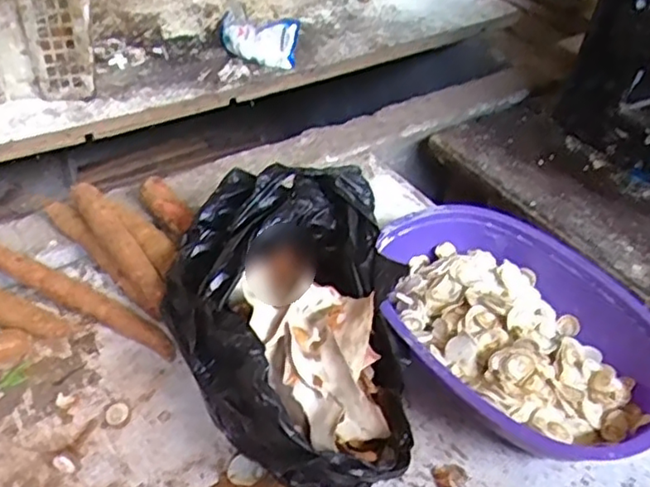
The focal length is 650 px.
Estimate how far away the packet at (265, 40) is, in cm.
98.2
